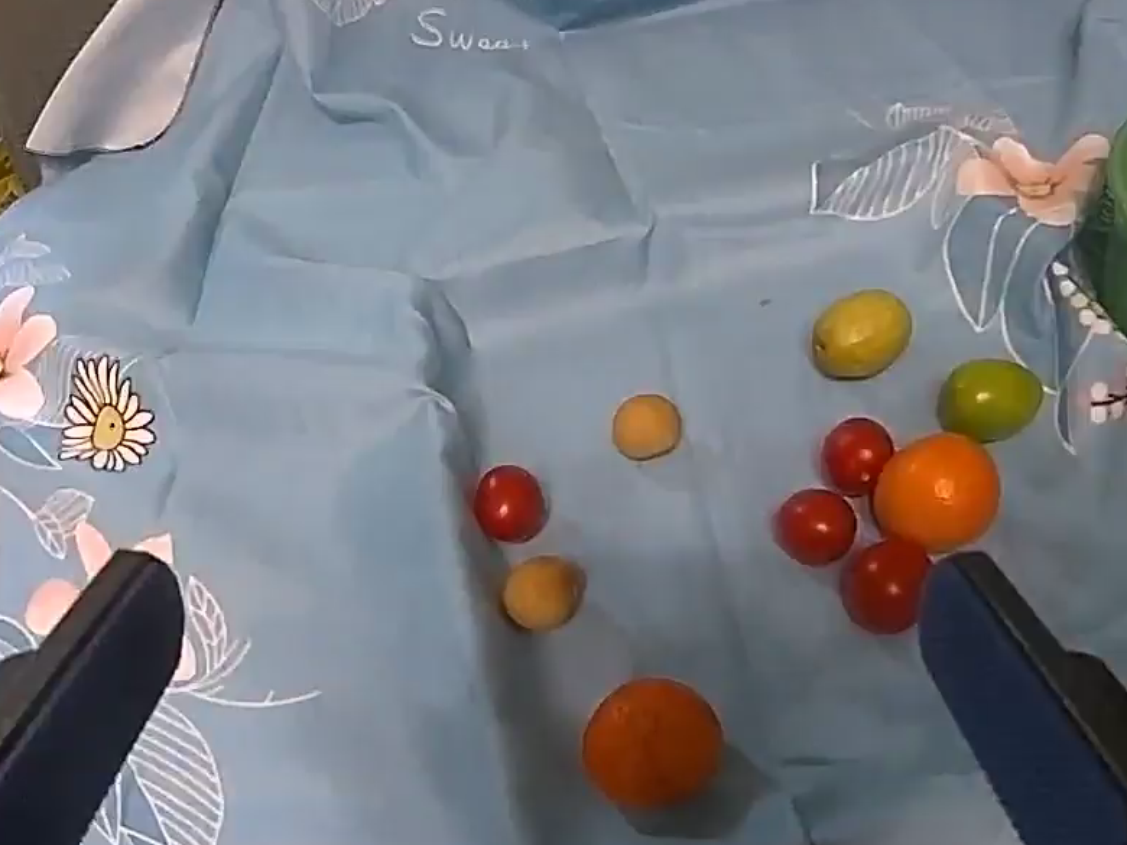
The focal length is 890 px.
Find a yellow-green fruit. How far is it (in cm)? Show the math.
Location: (851, 344)
Endpoints: (861, 291), (861, 379)
Apparent size = 379 - 291 = 88 px
Real size ~ 3.7 cm
Distance = focal length * real size / apparent size = 890 * 3.7 / 88 = 37.4 cm
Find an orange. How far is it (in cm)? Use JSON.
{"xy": [939, 487], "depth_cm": 27.9}
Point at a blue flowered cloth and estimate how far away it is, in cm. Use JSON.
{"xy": [483, 174], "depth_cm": 46.0}
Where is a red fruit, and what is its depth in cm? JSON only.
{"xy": [812, 526], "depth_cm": 29.6}
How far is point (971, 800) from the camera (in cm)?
20.1
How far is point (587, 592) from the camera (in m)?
0.309
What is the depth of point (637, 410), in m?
0.343
